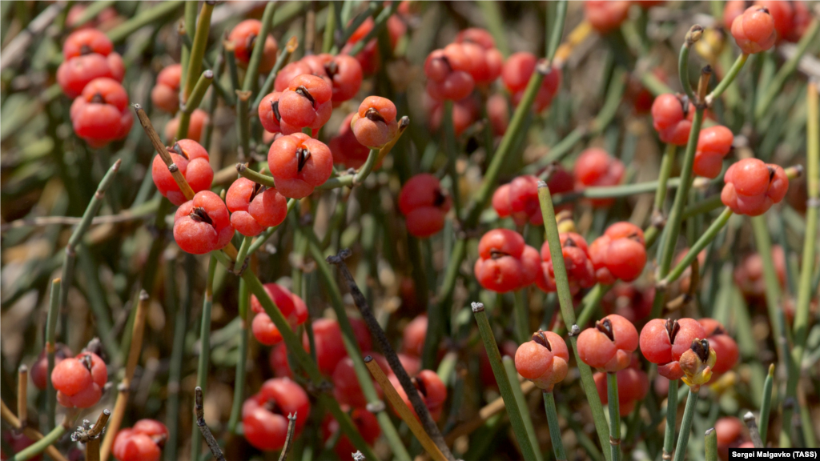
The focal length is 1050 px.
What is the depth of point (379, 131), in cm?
10.7
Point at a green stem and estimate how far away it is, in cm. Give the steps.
Location: (52, 350)
Endpoints: (50, 427), (54, 280)
Size in the image = sqrt((54 - 50)**2 + (427 - 280)**2) = 147 px
Physical size ~ 1.8 cm
Depth = focal length * physical size / size in the image = 1050 * 1.8 / 147 = 12.9 cm
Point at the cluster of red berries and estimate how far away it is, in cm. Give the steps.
Location: (94, 88)
Endpoints: (81, 29), (106, 143)
Size in the image = sqrt((106 - 81)**2 + (143 - 29)**2) = 117 px
Physical size ~ 1.6 cm
Depth = focal length * physical size / size in the image = 1050 * 1.6 / 117 = 14.4 cm
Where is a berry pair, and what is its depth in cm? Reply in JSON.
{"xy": [274, 414], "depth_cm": 13.3}
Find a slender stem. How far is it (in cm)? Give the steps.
Location: (570, 314)
Endpoints: (538, 184), (607, 459)
Size in the image = sqrt((607 - 538)**2 + (459 - 184)**2) = 284 px
Physical size ~ 3.0 cm
Depth = focal length * physical size / size in the image = 1050 * 3.0 / 284 = 11.1 cm
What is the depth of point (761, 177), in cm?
11.7
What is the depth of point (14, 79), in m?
0.175
